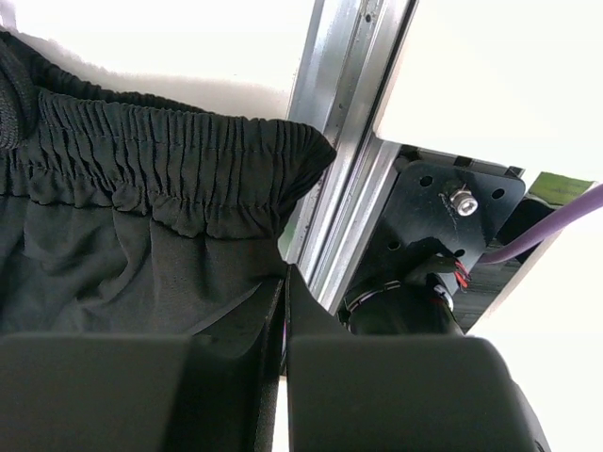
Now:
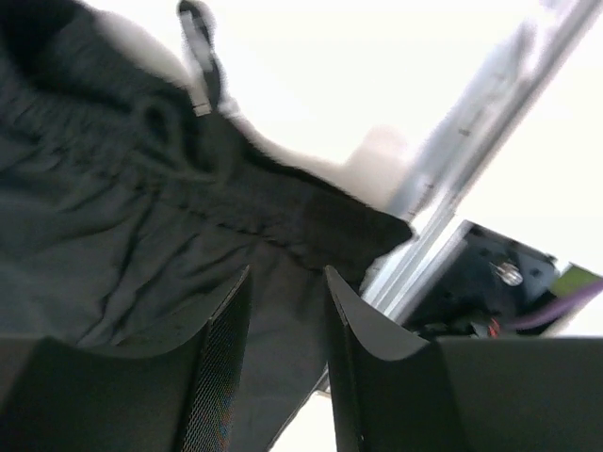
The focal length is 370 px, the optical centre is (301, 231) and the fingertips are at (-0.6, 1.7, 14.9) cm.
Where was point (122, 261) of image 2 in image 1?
out of view
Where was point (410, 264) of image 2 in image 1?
[343, 212]
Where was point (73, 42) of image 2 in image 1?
out of view
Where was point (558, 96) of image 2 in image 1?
out of view
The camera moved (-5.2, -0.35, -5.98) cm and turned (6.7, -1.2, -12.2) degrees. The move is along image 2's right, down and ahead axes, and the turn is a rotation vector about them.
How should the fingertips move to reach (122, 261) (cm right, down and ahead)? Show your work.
Match in image 1: out of view, so can't triangulate
Depth by eye ≈ 25.3 cm
Right of the camera = (x - centre x) · depth / focal length = (122 - 301) · 25.3 / 370 = -12.2 cm
Down from the camera = (y - centre y) · depth / focal length = (261 - 231) · 25.3 / 370 = 2.1 cm
From the fingertips = (right, down, depth) - fingertips = (-12.2, 2.1, 25.3) - (-0.6, 1.7, 14.9) = (-11.6, 0.4, 10.4) cm
Would closing now pinch that exact spot? no
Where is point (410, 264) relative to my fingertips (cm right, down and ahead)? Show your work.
Match in image 1: (343, 212)
Lens distortion: small
With the camera's turn undone = (343, 212) rotated by (-6.7, 1.2, 12.2) degrees = (349, 265)
Shift in x = 349 - 410 = -61 px
Pixels from centre = 349 - 301 = 48 px
Depth = (focal length · move right - pixels from centre · move ahead) / shift = (370 · (-5.2) - 48 · (-5.98)) / (-61) = (-1924 - (-287.04)) / (-61) = -1636.96 / (-61) = 26.8 cm
Right of the camera = (x - centre x) · depth / focal length = (410 - 301) · 26.8 / 370 = 7.9 cm
Down from the camera = (y - centre y) · depth / focal length = (264 - 231) · 26.8 / 370 = 2.4 cm
From the fingertips = (right, down, depth) - fingertips = (7.9, 2.4, 26.8) - (-0.6, 1.7, 14.9) = (8.5, 0.7, 11.9) cm
Would closing now pinch that exact spot? no
